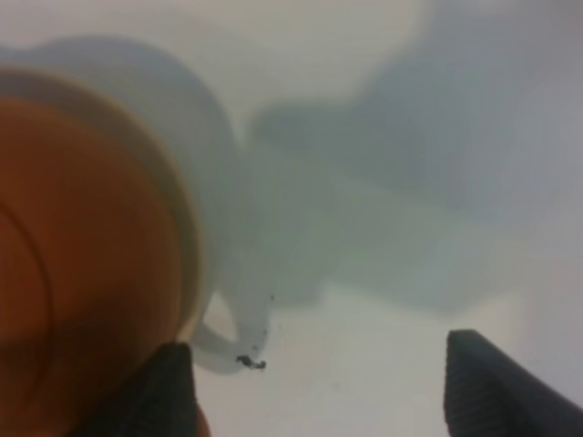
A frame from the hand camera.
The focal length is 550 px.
Operator: Of the two, the spot at pixel (271, 327) and the spot at pixel (98, 299), which one is farther back?
Robot: The spot at pixel (271, 327)
Operator: What's the range from the camera to the spot at pixel (379, 37)?
Robot: Approx. 17cm
Operator: If I'm looking through this camera, how far away is the blurred teapot at (82, 254)?
Robot: Approx. 12cm
Operator: Does the gap between the lens and the spot at pixel (15, 20) exceed 40cm?
Robot: No
Operator: How far off is the spot at pixel (364, 134) from whoever took this picture?
Robot: Approx. 17cm
Operator: how far is it the spot at pixel (98, 299) to the blurred teapot at (82, 254)
Robot: Approx. 1cm
